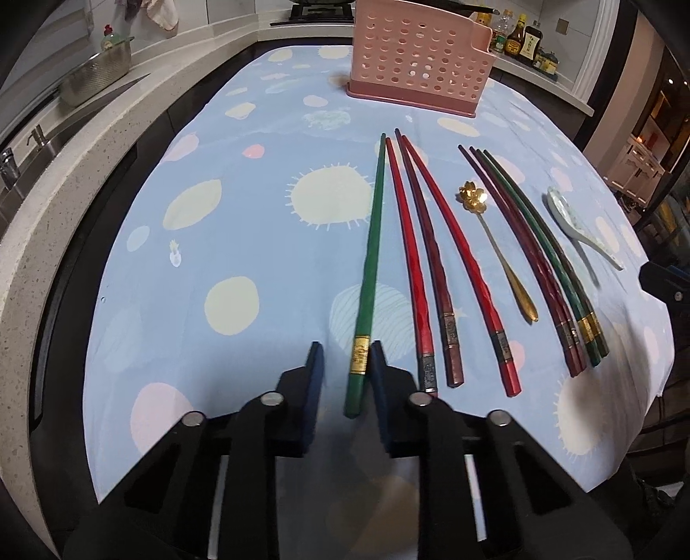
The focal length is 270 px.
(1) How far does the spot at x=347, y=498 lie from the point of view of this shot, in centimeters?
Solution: approximately 9.0 cm
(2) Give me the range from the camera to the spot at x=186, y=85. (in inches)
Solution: approximately 10.1 in
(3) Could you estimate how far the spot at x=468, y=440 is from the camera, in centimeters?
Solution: approximately 6.3 cm
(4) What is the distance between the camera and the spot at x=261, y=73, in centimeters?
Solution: approximately 32.7 cm
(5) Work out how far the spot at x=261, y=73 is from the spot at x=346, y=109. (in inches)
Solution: approximately 8.6 in
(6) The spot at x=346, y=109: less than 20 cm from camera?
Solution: nope
